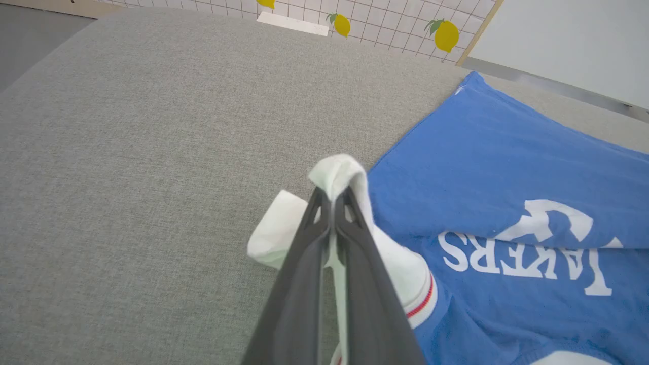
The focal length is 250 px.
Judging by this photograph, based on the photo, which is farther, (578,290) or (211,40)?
(211,40)

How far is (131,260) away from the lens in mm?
148

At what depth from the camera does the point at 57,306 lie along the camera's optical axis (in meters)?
0.130

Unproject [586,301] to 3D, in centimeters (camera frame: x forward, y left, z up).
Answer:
(17.6, -20.1, -9.9)

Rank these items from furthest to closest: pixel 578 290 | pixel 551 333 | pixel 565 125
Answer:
pixel 565 125 → pixel 578 290 → pixel 551 333

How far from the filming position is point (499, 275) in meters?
0.174

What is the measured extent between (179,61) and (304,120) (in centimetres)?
15.2

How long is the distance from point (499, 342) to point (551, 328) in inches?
1.87

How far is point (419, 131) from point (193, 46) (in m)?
0.263

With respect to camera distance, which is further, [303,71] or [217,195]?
[303,71]

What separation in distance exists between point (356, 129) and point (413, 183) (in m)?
0.073

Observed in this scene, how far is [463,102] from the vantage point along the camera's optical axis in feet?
0.932

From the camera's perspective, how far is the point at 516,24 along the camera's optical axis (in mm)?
874

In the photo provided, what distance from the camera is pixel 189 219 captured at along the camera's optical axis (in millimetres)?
166

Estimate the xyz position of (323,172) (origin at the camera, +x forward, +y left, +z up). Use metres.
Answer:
(0.094, 0.000, 0.000)

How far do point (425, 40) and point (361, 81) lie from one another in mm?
665

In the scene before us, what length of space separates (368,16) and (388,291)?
2.840 ft

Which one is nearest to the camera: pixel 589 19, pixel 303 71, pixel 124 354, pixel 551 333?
pixel 124 354

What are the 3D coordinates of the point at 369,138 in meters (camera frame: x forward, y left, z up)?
(0.231, -0.043, 0.032)

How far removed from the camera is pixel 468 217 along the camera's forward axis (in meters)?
0.190

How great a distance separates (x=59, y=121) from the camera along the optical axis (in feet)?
0.643

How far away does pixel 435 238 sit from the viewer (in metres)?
0.184

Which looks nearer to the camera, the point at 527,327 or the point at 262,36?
the point at 527,327
